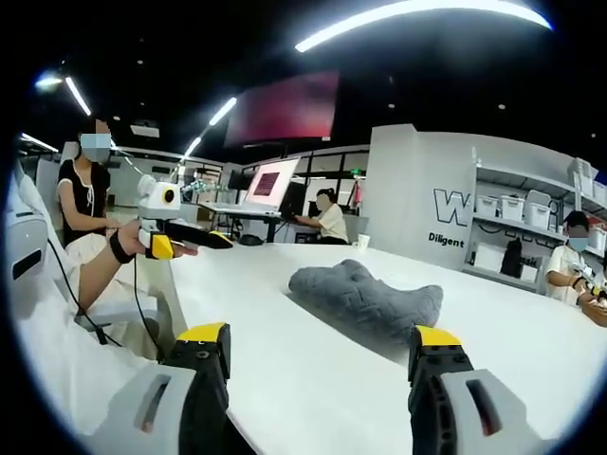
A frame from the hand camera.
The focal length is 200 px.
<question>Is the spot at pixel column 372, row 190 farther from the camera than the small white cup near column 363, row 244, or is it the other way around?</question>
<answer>the spot at pixel column 372, row 190</answer>
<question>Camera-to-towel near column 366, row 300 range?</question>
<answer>approximately 25 centimetres</answer>
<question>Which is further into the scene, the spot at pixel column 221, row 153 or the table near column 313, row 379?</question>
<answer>the spot at pixel column 221, row 153</answer>
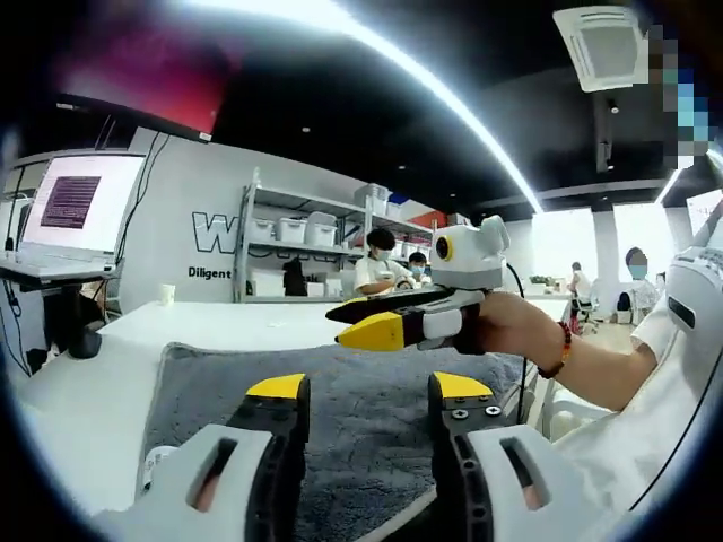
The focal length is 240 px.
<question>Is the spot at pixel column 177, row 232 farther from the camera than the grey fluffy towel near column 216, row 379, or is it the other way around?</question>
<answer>the spot at pixel column 177, row 232</answer>
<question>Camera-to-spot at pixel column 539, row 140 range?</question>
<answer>approximately 232 centimetres</answer>
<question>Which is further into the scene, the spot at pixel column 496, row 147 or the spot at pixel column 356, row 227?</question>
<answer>the spot at pixel column 356, row 227</answer>
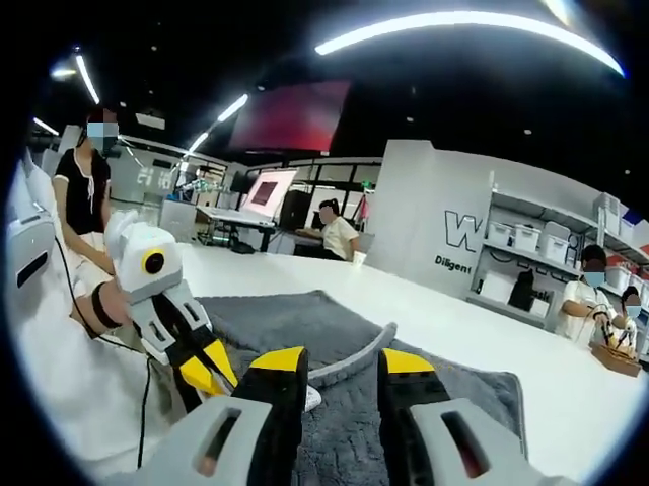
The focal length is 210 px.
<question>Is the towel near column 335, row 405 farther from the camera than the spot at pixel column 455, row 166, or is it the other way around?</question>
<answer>the spot at pixel column 455, row 166</answer>
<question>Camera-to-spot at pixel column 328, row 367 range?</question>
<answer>approximately 22 centimetres</answer>
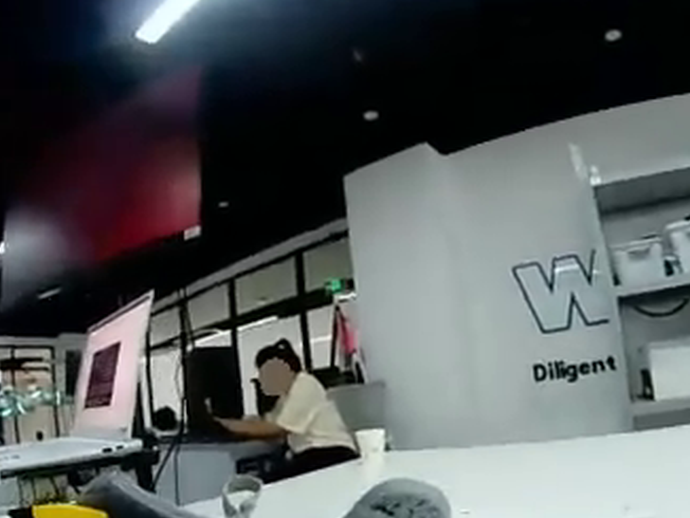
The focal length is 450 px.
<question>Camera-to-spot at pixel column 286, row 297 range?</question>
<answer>approximately 446 centimetres</answer>
